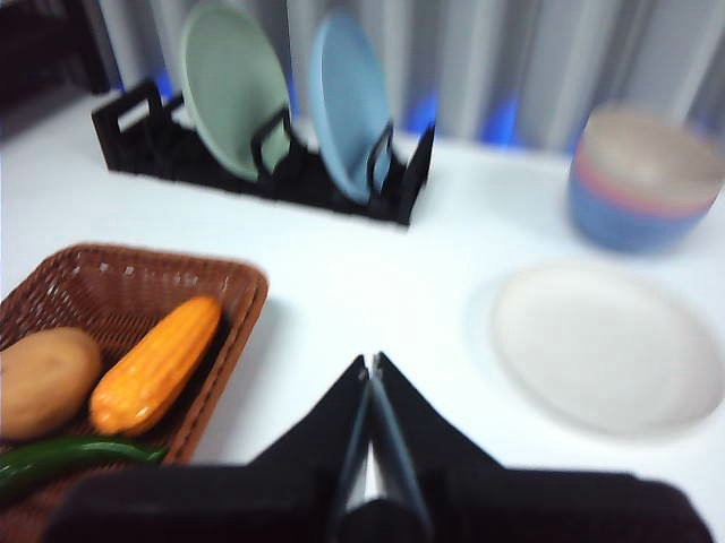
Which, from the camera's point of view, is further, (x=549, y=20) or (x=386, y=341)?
(x=549, y=20)

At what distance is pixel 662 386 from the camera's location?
438 mm

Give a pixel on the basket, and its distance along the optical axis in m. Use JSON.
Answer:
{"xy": [222, 282], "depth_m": 0.444}

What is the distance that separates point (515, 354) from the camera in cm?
45.4

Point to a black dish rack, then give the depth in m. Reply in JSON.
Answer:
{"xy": [265, 171], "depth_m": 0.628}

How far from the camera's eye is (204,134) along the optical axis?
0.56 m

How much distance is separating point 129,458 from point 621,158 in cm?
58.3

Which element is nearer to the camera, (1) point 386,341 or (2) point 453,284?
(1) point 386,341

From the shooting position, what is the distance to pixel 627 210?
516mm

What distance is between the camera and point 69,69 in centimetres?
86.7

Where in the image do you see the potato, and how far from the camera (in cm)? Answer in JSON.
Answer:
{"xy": [44, 381], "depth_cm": 33.8}

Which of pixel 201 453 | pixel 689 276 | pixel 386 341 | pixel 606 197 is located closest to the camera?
pixel 201 453

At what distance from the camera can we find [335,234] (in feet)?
1.97

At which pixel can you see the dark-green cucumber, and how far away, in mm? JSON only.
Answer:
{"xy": [68, 456], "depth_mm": 331}

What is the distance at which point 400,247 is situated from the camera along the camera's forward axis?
0.59 m

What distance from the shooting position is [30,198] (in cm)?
62.7

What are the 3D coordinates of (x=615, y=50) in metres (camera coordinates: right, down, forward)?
(0.318, -0.287, 0.669)

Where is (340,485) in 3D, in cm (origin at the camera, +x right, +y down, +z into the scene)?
(-0.5, 3.4, 8.0)

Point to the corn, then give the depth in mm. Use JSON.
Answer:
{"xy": [153, 364], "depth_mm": 360}

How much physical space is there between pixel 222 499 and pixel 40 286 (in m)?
0.44

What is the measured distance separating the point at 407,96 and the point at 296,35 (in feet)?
0.59

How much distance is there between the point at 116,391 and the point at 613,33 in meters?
0.68
